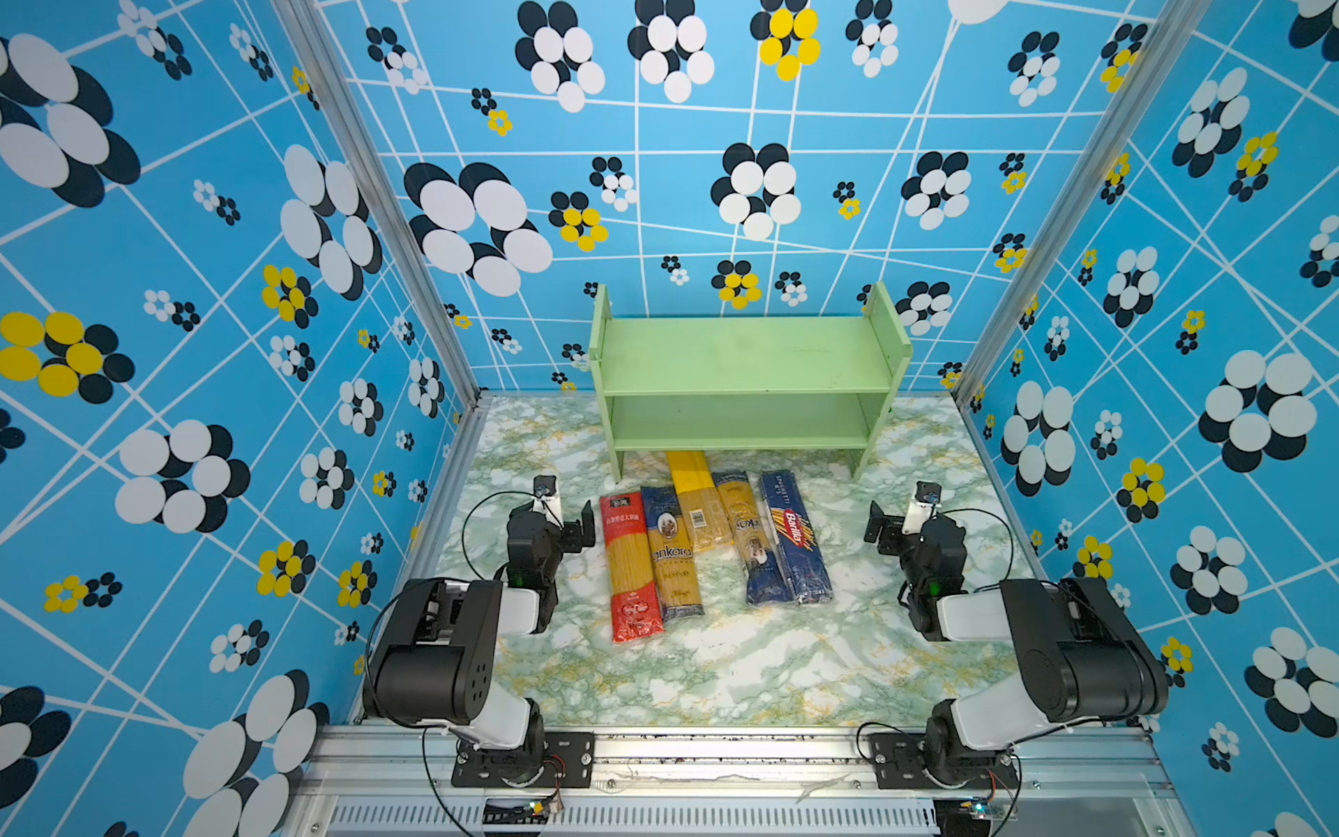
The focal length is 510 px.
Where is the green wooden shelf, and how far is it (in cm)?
(777, 384), 85.9 cm
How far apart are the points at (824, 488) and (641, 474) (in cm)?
38.1
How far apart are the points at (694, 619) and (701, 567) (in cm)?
9.7
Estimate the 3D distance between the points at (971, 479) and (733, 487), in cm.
50.1
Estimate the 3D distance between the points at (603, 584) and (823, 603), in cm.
39.3
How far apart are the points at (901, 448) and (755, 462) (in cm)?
32.6
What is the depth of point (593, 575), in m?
0.94
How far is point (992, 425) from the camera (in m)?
1.16
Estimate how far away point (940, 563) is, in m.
0.71
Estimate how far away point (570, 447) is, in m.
1.13
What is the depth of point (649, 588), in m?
0.89
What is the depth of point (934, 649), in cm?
85.5
